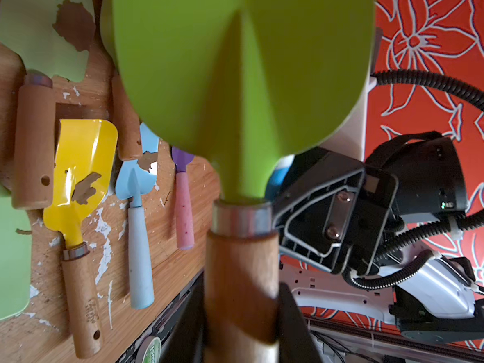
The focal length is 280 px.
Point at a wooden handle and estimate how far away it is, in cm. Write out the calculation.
Location: (33, 147)
Opposite edges: (31, 209), (38, 84)
Apparent size = sqrt((38 - 31)**2 + (209 - 84)**2) = 125 px
Physical size ~ 8.0 cm
Distance = focal length * physical size / apparent size = 280 * 8.0 / 125 = 17.9 cm
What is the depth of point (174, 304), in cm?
43.6
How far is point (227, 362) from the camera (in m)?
0.070
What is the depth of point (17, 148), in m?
0.181
